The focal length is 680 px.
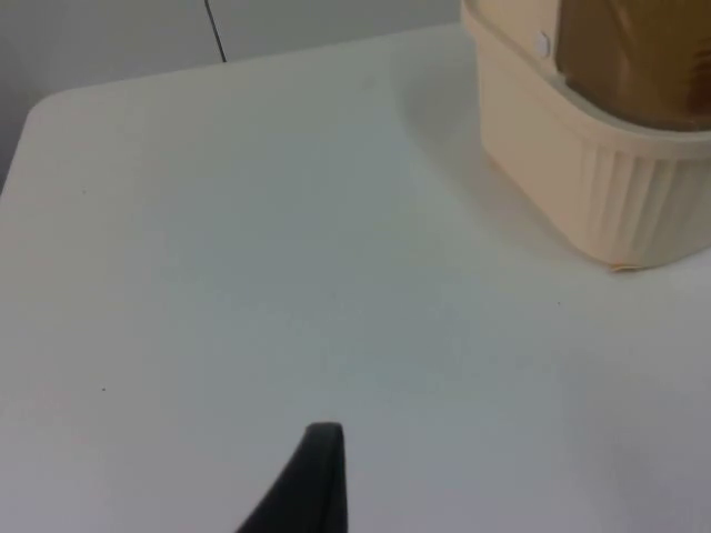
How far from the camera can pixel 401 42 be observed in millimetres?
735

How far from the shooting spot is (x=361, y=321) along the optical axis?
0.49 metres

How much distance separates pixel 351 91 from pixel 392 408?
371 mm

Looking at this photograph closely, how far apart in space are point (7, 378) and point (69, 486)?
11.3 centimetres

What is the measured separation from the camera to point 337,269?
1.719ft

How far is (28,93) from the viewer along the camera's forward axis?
0.75 metres

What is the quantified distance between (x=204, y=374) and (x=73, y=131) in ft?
1.19

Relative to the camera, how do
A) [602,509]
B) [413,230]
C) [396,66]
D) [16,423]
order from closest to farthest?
[602,509]
[16,423]
[413,230]
[396,66]

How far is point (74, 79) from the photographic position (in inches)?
29.39

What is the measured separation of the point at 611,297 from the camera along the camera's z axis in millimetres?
475

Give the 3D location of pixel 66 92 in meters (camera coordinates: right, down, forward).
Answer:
(-0.320, -0.203, 0.750)

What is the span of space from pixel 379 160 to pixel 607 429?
308mm

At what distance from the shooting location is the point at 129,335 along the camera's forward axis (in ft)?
1.65

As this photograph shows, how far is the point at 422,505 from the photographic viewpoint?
39.1 cm

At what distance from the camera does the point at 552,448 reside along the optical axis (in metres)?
0.41

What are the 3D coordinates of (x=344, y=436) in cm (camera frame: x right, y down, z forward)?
(-0.9, 9.9, 42.6)

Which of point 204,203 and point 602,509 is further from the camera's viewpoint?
point 204,203

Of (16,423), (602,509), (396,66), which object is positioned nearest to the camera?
(602,509)

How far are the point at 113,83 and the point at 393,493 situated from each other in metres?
0.57

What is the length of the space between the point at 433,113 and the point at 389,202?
5.02 inches

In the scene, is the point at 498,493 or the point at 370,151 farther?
the point at 370,151

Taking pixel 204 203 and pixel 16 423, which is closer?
pixel 16 423

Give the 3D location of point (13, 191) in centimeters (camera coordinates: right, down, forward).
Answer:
(-32.3, -8.1, 64.2)
